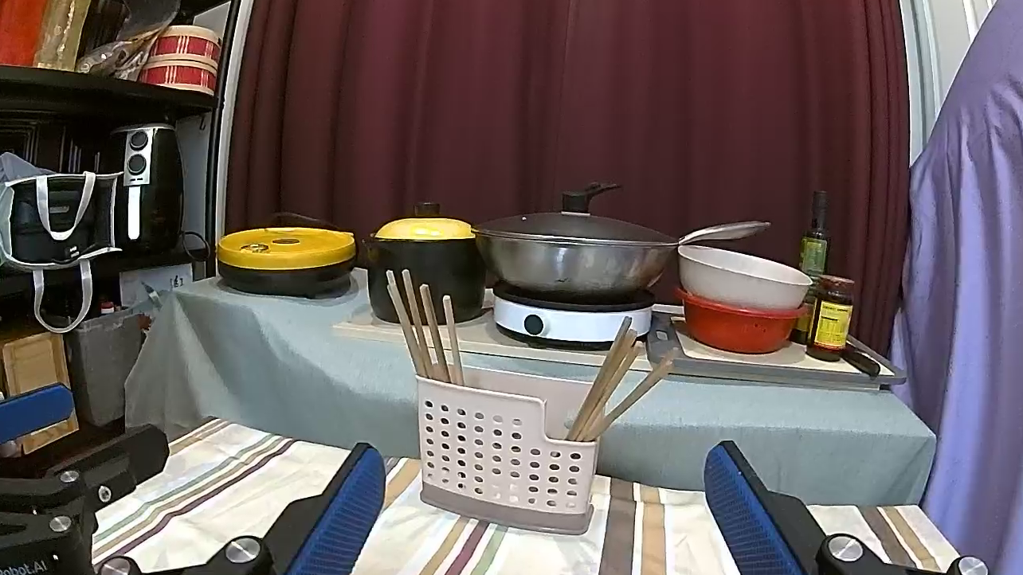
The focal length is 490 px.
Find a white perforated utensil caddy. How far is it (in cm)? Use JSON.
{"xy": [495, 460], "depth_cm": 46.7}
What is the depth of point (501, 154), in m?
1.12
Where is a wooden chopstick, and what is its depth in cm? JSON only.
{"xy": [441, 363], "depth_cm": 45.9}
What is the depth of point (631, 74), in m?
0.99
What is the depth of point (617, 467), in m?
0.61
